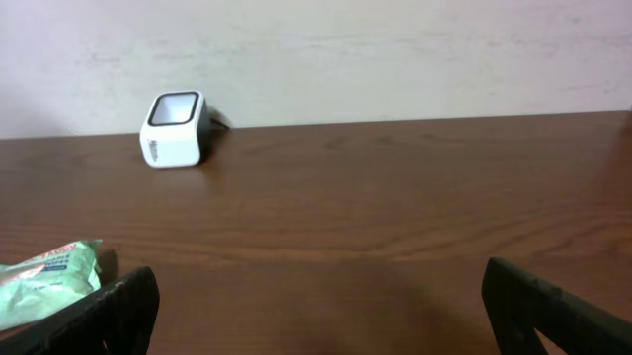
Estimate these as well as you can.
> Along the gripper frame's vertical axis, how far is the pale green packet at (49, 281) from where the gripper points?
The up/down move of the end effector in its own frame that lines it up with the pale green packet at (49, 281) is 125 mm down.
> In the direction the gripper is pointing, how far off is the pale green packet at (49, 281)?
The remaining forward travel before the fingers are even with the pale green packet at (49, 281) is 138 mm.
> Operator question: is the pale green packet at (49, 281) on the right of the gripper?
No
